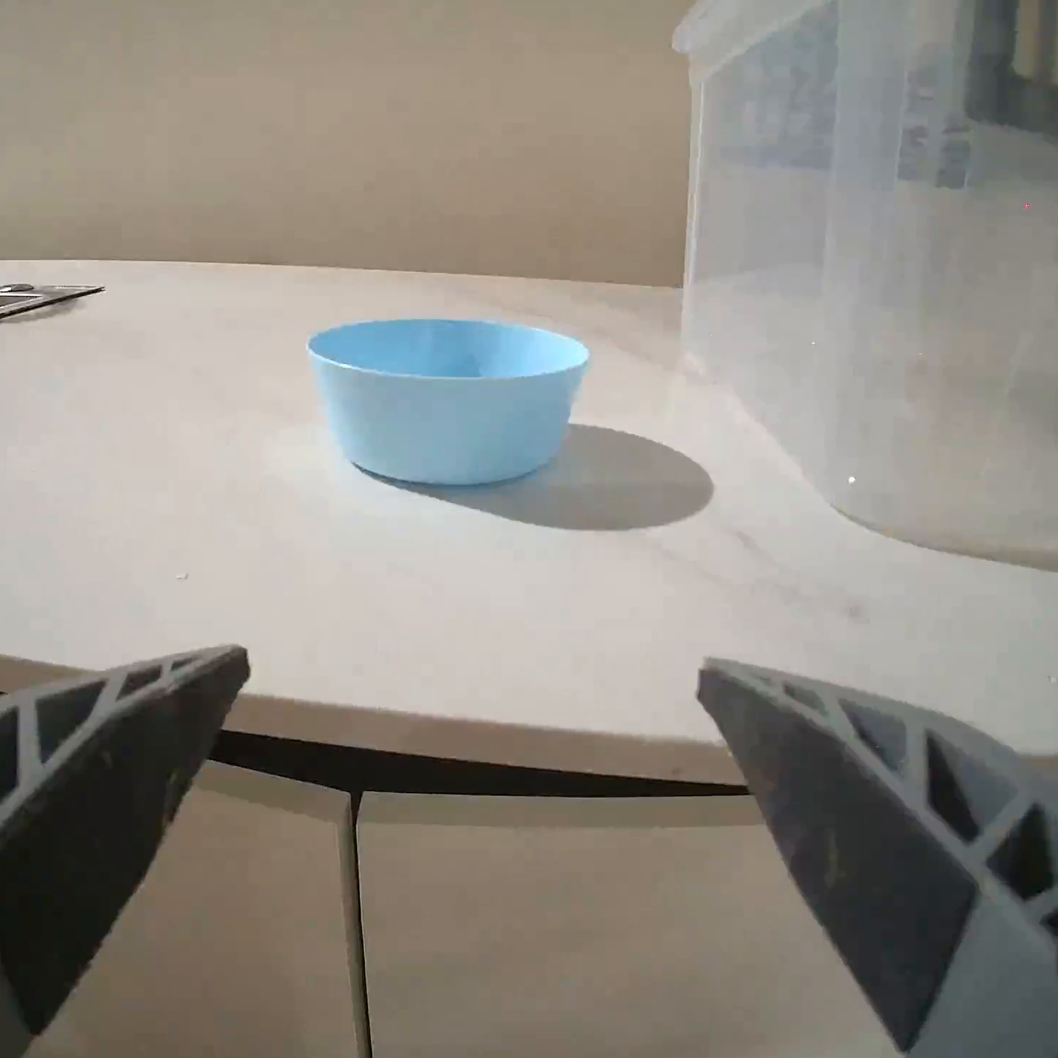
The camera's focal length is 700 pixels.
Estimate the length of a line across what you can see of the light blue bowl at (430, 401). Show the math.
Real size ≈ 9.7 cm
Edges: (323, 402), (571, 402)
Apparent size = 571 - 323 = 248 px
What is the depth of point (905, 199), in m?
0.21
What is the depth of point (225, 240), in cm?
114.5
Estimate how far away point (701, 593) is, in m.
0.21
